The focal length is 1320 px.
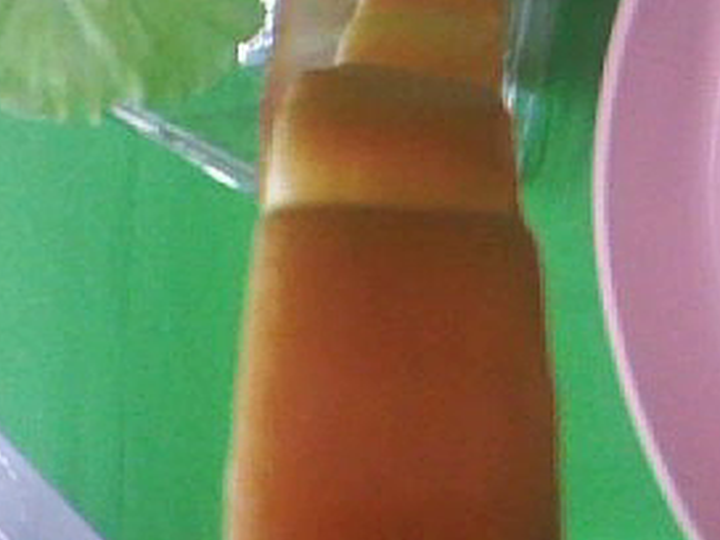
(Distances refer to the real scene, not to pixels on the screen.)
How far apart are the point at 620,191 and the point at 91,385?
0.300 meters

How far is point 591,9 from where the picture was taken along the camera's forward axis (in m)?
0.295

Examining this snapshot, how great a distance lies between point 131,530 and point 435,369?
447 millimetres

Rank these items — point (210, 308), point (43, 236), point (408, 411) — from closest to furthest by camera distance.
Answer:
1. point (408, 411)
2. point (210, 308)
3. point (43, 236)

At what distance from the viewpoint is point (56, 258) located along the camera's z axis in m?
0.512

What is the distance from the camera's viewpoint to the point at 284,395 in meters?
0.075

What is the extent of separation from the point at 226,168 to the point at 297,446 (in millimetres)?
258

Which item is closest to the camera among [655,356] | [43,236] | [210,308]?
[655,356]

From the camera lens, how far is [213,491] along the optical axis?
0.450 m

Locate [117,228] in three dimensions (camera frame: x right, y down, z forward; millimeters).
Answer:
(-87, -15, 472)

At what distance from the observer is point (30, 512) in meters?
1.150

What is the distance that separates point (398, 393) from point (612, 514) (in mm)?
251

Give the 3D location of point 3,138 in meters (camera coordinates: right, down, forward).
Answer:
(-0.142, -0.052, 0.530)

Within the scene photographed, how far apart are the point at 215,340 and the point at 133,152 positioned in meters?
0.074

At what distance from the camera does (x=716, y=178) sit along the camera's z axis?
25.5cm

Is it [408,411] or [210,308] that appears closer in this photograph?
[408,411]

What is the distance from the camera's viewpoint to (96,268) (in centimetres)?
48.9

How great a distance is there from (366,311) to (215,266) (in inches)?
13.87

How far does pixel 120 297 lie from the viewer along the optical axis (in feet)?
1.569

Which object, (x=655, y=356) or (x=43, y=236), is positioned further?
(x=43, y=236)

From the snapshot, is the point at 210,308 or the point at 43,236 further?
the point at 43,236

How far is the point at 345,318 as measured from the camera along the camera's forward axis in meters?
0.077

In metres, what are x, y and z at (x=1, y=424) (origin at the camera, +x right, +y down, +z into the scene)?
(-0.159, 0.069, 0.581)
